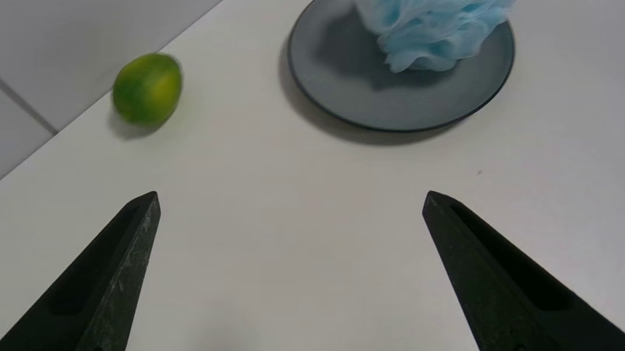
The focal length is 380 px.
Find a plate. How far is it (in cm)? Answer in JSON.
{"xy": [354, 87], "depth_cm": 40.0}
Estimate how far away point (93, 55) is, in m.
0.427
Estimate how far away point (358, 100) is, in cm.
39.1
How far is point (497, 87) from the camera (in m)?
0.354
